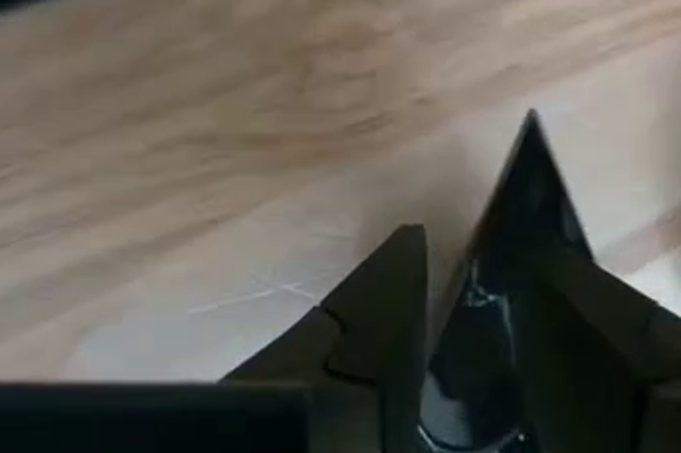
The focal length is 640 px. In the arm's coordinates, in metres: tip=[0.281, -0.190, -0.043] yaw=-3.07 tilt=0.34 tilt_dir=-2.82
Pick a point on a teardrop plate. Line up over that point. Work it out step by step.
Teardrop plate: at (491, 303)
Where the gripper would land: (437, 225)
Error right in the image: about 0.011 m
Error up in the image: about -0.019 m
Image right, in the arm's axes = (cos(yaw), sin(yaw)) = (cos(-3.07), sin(-3.07)) = (-0.997, -0.072)
Image up, in the arm's axes = (-sin(yaw), cos(yaw)) = (0.072, -0.997)
Move = error right * image right + error up * image up = 0.011 * (-0.997, -0.072) + (-0.019) * (0.072, -0.997) = (-0.012, 0.018) m
New position = tip + move = (0.281, -0.190) + (-0.012, 0.018) = (0.269, -0.172) m
Length of the move = sqrt((-0.012)^2 + 0.018^2) = 0.022 m
Already lined up (within 0.02 m)? 0.022 >= 0.02, so no
